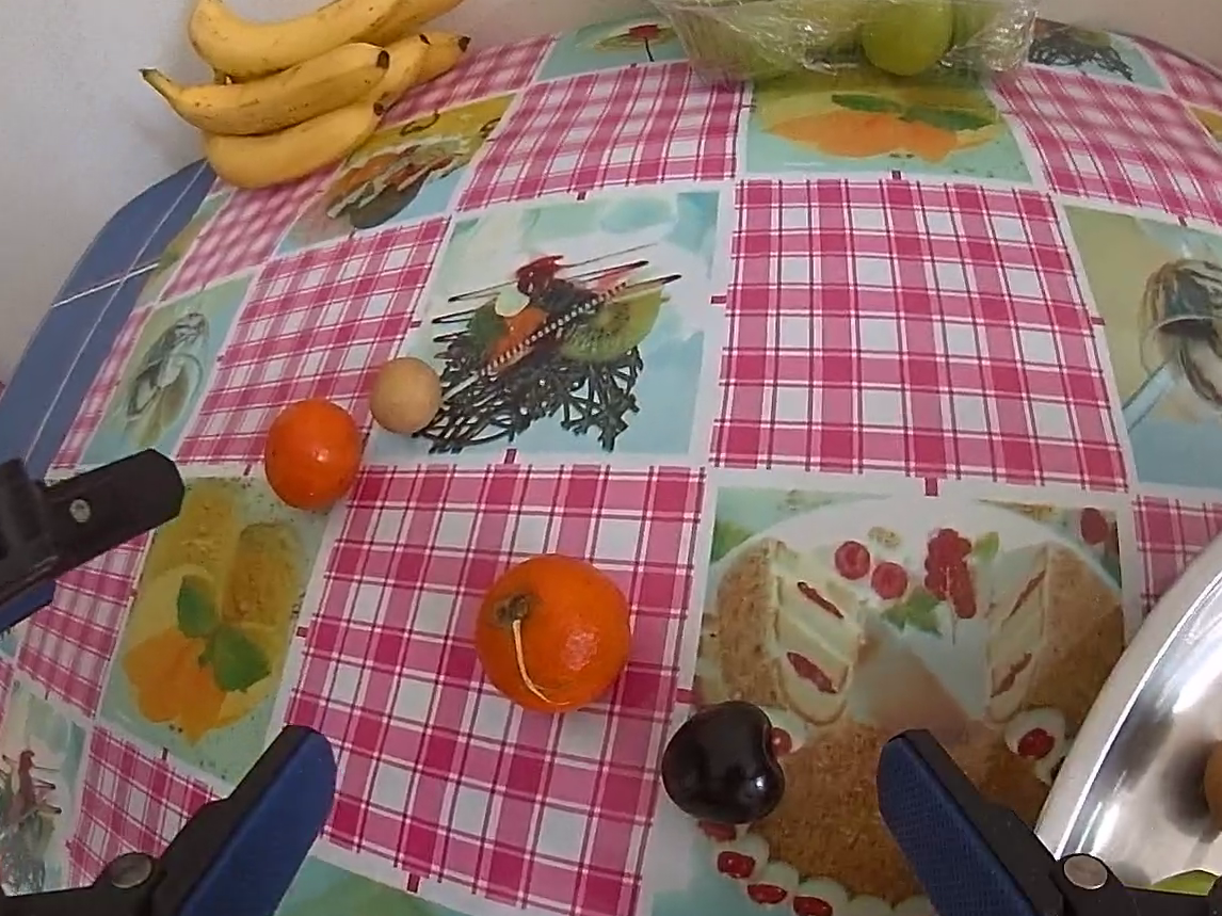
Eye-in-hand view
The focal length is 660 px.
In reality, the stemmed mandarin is 1.4 inches wide.
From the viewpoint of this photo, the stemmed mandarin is 5.6 inches away.
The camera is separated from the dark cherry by 5.1 inches.
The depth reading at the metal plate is 3.8 inches.
